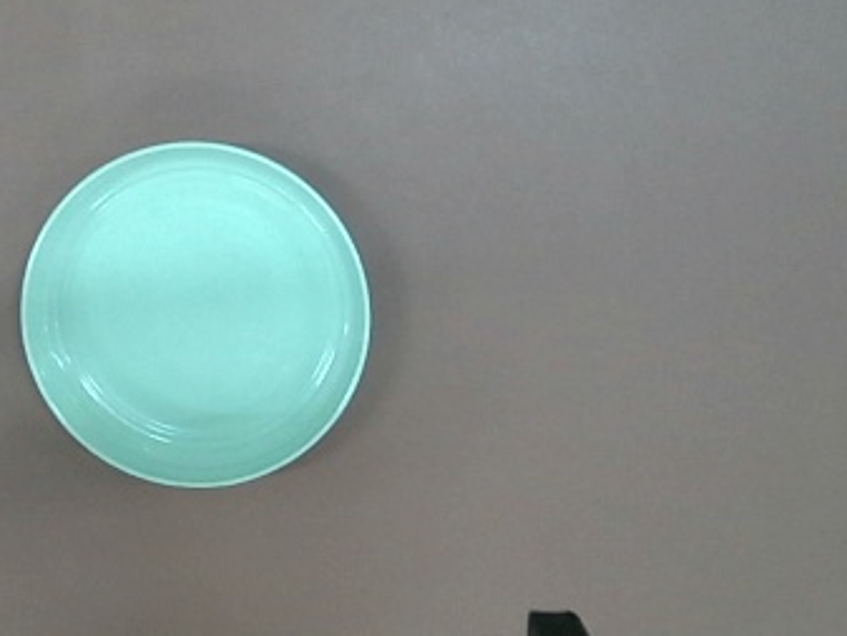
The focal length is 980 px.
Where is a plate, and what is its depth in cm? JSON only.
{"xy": [194, 305], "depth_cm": 57.1}
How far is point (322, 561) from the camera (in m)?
0.593
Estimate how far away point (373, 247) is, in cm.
56.6
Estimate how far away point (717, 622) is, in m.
0.589
